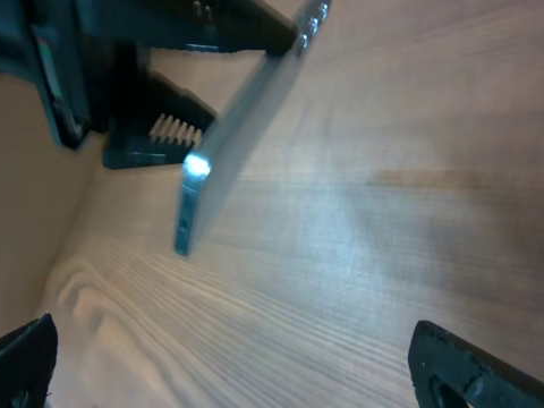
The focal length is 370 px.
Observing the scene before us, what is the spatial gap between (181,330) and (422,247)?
0.924ft

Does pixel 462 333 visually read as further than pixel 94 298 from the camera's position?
No

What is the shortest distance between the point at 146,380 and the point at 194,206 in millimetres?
395

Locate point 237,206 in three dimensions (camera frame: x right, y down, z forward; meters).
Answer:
(-0.042, 0.003, 0.436)

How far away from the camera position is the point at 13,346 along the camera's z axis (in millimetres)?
72

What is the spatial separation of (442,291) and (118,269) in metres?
0.480

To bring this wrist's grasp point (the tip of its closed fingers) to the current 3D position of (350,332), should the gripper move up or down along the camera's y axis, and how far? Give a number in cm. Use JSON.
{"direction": "down", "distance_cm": 6.5}

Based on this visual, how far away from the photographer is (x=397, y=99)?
34.5 cm

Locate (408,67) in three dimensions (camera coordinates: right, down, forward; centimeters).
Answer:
(12.4, -12.5, 35.0)

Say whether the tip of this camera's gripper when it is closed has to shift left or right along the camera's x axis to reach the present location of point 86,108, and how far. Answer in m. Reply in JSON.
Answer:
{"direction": "left", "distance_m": 0.071}

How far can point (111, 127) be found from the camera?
0.192 meters

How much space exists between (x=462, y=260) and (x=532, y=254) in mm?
37

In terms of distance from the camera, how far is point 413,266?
282 millimetres

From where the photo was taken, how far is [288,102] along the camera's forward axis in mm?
445

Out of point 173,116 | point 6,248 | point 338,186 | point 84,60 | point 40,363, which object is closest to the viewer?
point 40,363

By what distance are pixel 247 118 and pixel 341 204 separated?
0.221 m

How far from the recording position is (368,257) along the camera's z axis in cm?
30.6

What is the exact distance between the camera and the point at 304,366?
1.007ft

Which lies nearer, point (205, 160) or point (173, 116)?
point (205, 160)

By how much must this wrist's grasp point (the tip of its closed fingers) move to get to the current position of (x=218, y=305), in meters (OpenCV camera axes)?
(-0.049, 0.076, 0.303)

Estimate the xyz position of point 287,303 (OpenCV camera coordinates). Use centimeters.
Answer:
(1.3, 9.1, 34.0)

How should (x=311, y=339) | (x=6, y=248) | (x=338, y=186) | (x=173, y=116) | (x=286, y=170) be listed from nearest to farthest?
(x=173, y=116)
(x=311, y=339)
(x=338, y=186)
(x=286, y=170)
(x=6, y=248)

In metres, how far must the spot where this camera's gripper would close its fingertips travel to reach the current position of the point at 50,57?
0.128

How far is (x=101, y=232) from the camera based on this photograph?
2.186 ft

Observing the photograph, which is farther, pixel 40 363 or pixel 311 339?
pixel 311 339

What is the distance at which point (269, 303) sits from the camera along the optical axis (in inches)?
13.92

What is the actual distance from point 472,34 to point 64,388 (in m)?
0.700
